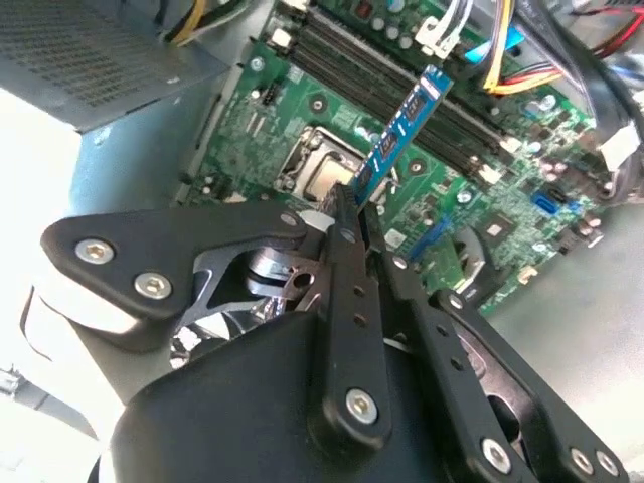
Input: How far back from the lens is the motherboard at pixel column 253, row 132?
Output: Maybe 26.2 cm.
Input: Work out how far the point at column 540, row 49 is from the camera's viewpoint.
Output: 17.7 cm from the camera.
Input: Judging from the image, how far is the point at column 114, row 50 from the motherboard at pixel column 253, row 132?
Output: Looks like 9.6 cm.
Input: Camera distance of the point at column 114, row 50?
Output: 18.3 cm from the camera.
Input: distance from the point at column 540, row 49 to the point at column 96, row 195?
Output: Straight line: 20.2 cm.
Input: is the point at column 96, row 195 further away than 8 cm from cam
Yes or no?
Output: Yes
